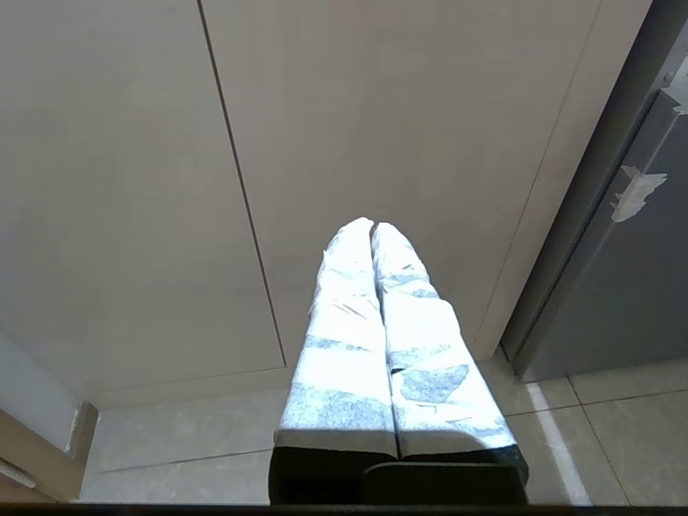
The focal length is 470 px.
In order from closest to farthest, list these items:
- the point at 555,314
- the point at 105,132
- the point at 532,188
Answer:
the point at 105,132 < the point at 532,188 < the point at 555,314

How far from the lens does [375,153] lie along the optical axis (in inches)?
26.88

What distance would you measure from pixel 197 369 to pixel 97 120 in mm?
693

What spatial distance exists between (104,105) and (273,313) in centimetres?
52.2

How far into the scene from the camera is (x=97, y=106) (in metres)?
0.574

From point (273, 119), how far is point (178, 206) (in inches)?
8.51

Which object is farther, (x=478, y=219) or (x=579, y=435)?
(x=579, y=435)

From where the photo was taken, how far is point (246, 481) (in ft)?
3.588

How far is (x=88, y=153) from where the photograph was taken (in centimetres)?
62.2

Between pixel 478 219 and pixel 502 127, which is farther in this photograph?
pixel 478 219

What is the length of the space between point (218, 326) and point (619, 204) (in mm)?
767

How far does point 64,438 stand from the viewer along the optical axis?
107.1cm

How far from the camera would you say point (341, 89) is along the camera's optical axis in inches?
23.51

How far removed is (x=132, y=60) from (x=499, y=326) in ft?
3.048

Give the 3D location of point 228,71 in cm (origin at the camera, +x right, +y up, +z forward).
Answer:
(-13.9, 22.5, 56.0)

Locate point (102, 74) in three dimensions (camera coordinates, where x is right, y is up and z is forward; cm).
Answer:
(-28.6, 21.7, 54.5)

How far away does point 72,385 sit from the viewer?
1.110m

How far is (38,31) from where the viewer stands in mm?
499

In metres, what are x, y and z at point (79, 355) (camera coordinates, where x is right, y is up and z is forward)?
(-0.586, -0.216, 1.016)

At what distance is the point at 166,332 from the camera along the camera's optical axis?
0.982 metres

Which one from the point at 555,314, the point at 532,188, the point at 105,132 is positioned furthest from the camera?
the point at 555,314

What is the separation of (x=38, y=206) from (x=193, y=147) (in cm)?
26.5
